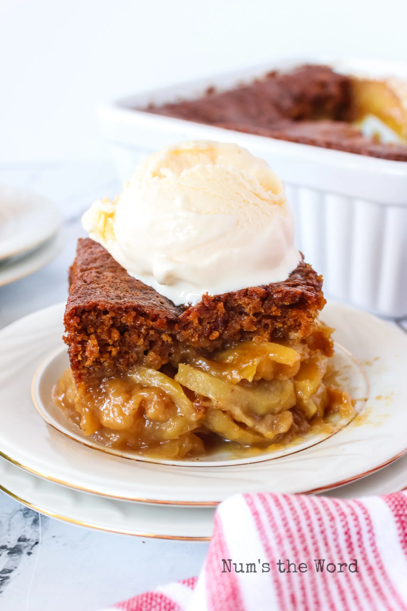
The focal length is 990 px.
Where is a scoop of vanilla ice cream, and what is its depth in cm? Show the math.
Position in the image: (199, 223)
Edges: (82, 219), (293, 223)
Span in the image = √((293 - 82)² + (223 - 219)²) = 211 px
Real span ≈ 6.7 cm
Depth = focal length · real span / span in the image = 990 · 6.7 / 211 = 31.4 cm
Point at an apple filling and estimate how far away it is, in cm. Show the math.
Position in the image: (209, 401)
Edges: (65, 413), (343, 391)
Span in the image = √((343 - 65)² + (413 - 391)²) = 279 px
Real span ≈ 8.7 cm
Depth = focal length · real span / span in the image = 990 · 8.7 / 279 = 30.9 cm
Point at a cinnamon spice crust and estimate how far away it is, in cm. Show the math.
Position in the image: (161, 326)
Edges: (64, 319), (318, 311)
Span in the image = √((318 - 64)² + (319 - 311)²) = 254 px
Real span ≈ 7.9 cm
Depth = focal length · real span / span in the image = 990 · 7.9 / 254 = 30.8 cm
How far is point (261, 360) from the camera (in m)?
0.306
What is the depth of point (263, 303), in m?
0.308
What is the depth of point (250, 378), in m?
0.303
